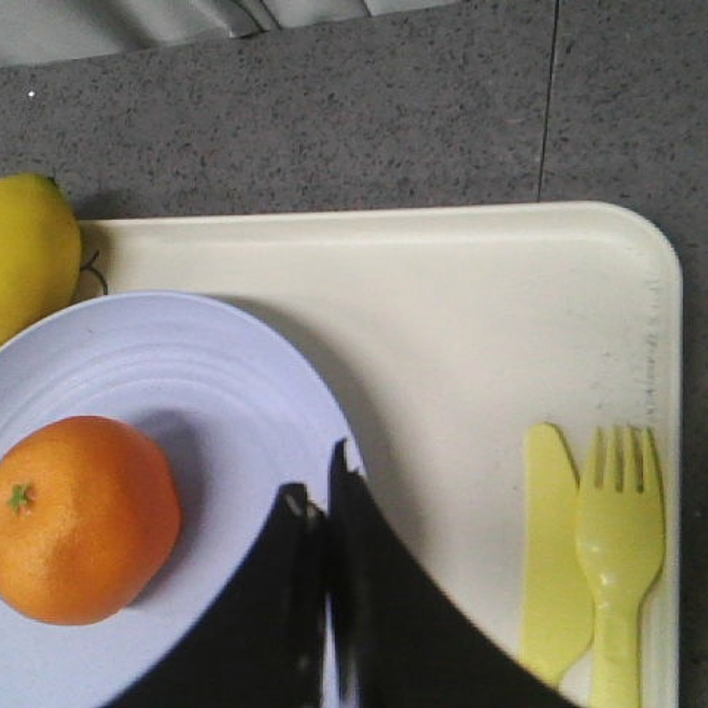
Is the orange at pixel (77, 509) narrower than a width of 10 centimetres? Write 1 for yes and 0 for no. Answer: 1
The tray at pixel (465, 325) stays where it is. Does the plate at pixel (245, 419) need to be moved left or right to reach it? Answer: Right.
Which way, left or right, should the tray at pixel (465, 325) be dragged across the image to reach the orange at pixel (77, 509)? Answer: Left.
If the orange at pixel (77, 509) were slid to the tray at pixel (465, 325), which way would it move in the image, down or up? Answer: Up.
